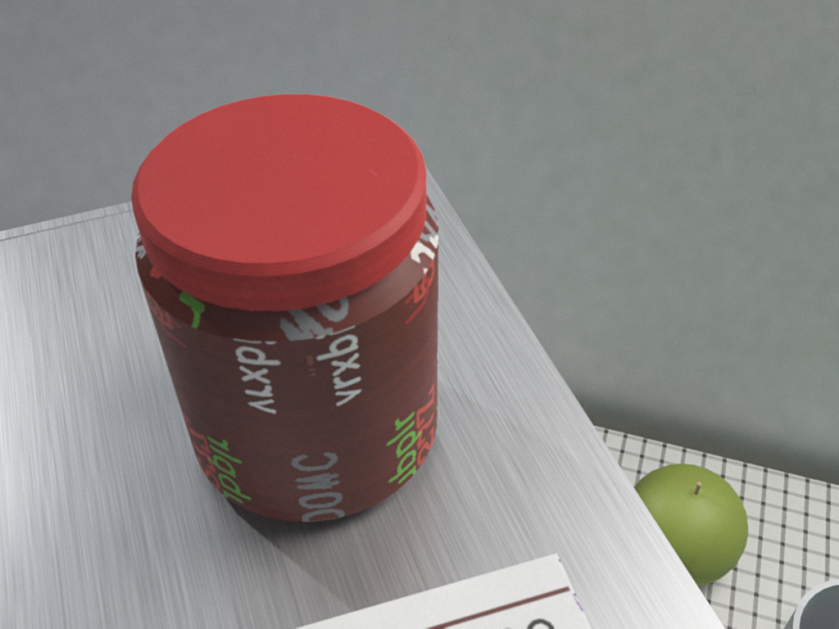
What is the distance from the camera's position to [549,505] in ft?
0.907

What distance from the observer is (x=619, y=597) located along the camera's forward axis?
255mm

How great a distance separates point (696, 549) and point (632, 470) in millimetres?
113

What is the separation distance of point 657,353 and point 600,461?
0.365m

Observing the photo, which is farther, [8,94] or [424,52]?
[8,94]

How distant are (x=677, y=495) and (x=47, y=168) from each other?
51.9 cm

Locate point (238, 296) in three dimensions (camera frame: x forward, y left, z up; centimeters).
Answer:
(20.6, 4.1, 0.4)

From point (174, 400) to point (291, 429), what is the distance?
3.43 inches

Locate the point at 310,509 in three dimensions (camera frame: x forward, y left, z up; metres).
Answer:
(0.262, 0.031, -0.056)

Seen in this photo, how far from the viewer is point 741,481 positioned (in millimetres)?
642

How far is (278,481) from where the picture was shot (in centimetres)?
25.2

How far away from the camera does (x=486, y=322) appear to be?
1.085ft

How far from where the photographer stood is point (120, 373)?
1.034ft

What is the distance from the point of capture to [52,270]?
35.3 centimetres

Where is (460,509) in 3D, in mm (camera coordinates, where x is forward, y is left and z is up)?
(276, -12, -59)

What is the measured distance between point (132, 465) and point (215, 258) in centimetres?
11.5

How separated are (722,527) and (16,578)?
16.24 inches

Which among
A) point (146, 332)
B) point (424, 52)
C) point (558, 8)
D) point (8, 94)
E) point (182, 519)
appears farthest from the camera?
point (8, 94)

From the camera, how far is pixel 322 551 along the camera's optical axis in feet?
0.874

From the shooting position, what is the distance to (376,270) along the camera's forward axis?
0.212 metres

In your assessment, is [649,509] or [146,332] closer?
[146,332]

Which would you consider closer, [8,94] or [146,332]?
[146,332]

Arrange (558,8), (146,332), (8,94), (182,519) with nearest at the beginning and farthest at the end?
(182,519) → (146,332) → (558,8) → (8,94)
